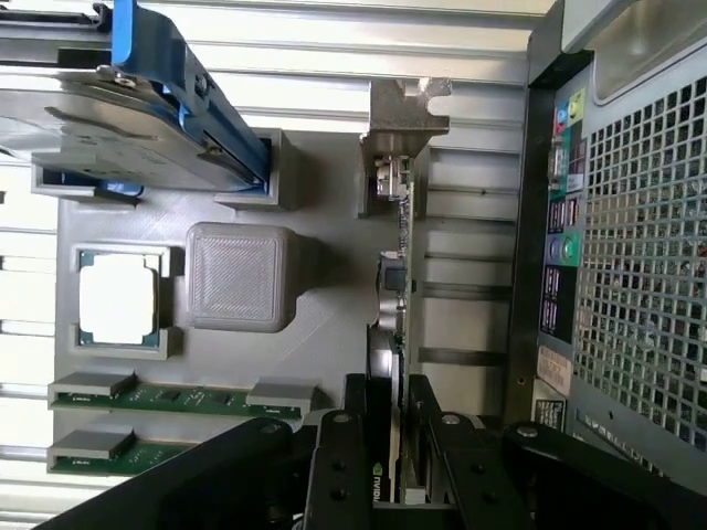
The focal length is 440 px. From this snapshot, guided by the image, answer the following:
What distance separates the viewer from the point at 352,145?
25.2 centimetres

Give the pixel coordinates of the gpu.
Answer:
(396, 287)

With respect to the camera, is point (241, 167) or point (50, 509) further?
point (50, 509)

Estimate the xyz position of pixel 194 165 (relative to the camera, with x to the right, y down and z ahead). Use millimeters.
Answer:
(-65, -43, 179)

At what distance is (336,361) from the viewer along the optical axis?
0.26 metres

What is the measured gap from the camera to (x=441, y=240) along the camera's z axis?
259mm

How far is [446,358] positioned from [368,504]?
0.641 ft

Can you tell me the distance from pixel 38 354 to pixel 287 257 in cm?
24.0

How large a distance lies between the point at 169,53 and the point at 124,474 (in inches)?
9.02

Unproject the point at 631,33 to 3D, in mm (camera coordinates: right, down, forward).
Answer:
(123, -105, 190)

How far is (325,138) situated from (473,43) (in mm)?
104

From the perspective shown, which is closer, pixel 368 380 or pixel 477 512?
pixel 477 512

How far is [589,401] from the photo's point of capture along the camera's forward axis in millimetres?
184

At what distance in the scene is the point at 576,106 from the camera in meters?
0.21

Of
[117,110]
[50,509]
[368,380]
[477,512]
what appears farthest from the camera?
[50,509]

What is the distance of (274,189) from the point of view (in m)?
0.21

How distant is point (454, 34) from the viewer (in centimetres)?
25.5

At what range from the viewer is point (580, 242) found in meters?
0.20
